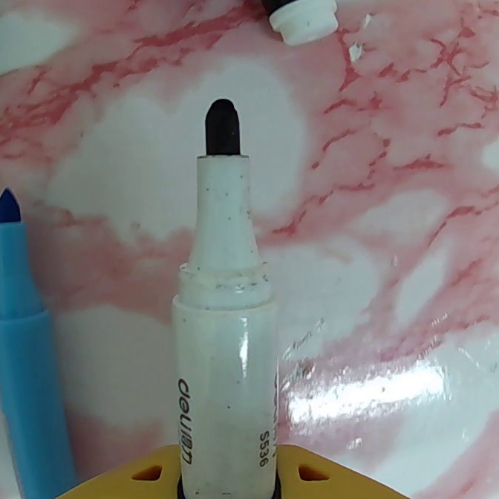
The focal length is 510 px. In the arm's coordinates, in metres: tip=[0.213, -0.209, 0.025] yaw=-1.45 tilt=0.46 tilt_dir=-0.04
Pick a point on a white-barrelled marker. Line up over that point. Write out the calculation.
White-barrelled marker: at (223, 312)
Going straight down, the gripper lands at: (203, 450)
Offset right in the picture ≈ 0.001 m
Offset up in the picture ≈ 0.034 m
Picture right, in the arm's axes = (cos(yaw), sin(yaw)) = (cos(-1.45), sin(-1.45)) = (0.121, -0.993)
Picture up, in the arm's axes = (-sin(yaw), cos(yaw)) = (0.993, 0.121)
Move = offset right · picture right + offset up · picture up = 0.001 · (0.121, -0.993) + 0.034 · (0.993, 0.121) = (0.034, 0.003) m
Target = tip + move = (0.213, -0.209) + (0.034, 0.003) = (0.247, -0.206) m
Length of the move = √(0.034² + 0.003²) = 0.034 m
Lined up already (within 0.02 m)? 0.034 ≥ 0.02, so no
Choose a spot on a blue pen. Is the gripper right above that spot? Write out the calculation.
Blue pen: at (24, 350)
Going straight down, the gripper lands at: (203, 450)
Offset right in the picture ≈ -0.036 m
Offset up in the picture ≈ 0.018 m
Picture right, in the arm's axes = (cos(yaw), sin(yaw)) = (cos(-1.45), sin(-1.45)) = (0.121, -0.993)
Picture up, in the arm's axes = (-sin(yaw), cos(yaw)) = (0.993, 0.121)
Move = offset right · picture right + offset up · picture up = -0.036 · (0.121, -0.993) + 0.018 · (0.993, 0.121) = (0.014, 0.038) m
Target = tip + move = (0.213, -0.209) + (0.014, 0.038) = (0.227, -0.171) m
Length of the move = √(0.014² + 0.038²) = 0.040 m
Lined up (within 0.02 m)? 0.040 ≥ 0.02, so no
